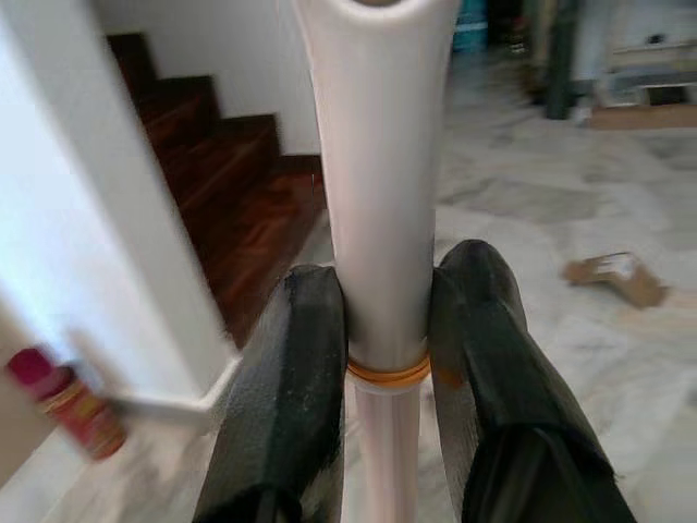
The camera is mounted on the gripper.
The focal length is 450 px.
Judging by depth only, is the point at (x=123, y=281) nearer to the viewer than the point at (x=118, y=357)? yes
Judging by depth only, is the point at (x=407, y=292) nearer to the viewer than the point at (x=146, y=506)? yes
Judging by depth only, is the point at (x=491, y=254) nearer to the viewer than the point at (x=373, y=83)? no
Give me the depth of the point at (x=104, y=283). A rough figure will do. 31 in from the camera.
